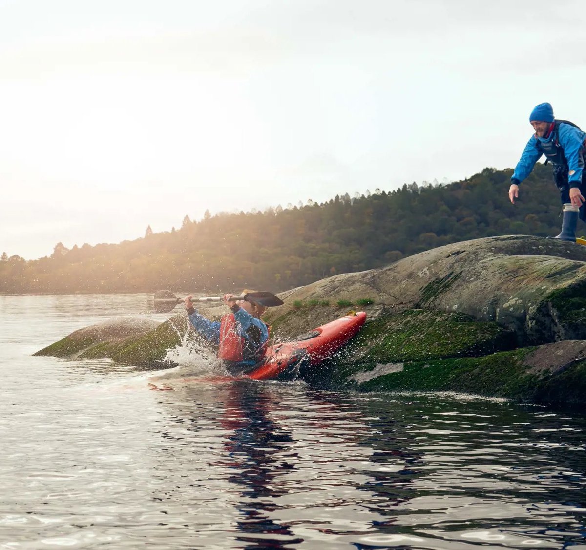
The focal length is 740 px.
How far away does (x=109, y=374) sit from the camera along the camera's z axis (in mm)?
14789

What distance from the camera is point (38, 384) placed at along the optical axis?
1343 centimetres

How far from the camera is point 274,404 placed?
10.6m

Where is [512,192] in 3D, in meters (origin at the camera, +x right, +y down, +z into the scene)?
(3.58, -1.35, 11.98)

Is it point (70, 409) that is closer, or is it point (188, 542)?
point (188, 542)

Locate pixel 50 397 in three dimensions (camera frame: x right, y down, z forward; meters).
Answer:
(-3.82, 1.93, 11.58)

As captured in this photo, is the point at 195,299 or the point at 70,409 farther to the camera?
the point at 195,299

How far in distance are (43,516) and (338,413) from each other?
16.5 ft

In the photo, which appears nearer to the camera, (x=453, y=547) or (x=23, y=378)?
(x=453, y=547)

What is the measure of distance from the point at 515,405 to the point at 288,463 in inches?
165

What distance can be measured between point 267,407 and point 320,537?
18.3ft

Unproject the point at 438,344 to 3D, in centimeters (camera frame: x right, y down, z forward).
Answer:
(239, 114, 1212)

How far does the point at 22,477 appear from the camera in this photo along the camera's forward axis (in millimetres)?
6488

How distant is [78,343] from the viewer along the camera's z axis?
19.8 metres

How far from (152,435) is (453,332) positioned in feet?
19.1

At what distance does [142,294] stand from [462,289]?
66896 millimetres

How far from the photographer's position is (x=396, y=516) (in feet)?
17.0

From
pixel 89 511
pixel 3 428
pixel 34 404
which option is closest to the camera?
pixel 89 511

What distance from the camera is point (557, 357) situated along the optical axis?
10.3 m

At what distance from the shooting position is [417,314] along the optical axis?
1319 centimetres

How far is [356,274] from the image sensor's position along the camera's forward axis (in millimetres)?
15602

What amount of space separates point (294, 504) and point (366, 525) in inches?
28.0

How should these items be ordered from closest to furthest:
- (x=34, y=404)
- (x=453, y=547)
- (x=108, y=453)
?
(x=453, y=547), (x=108, y=453), (x=34, y=404)
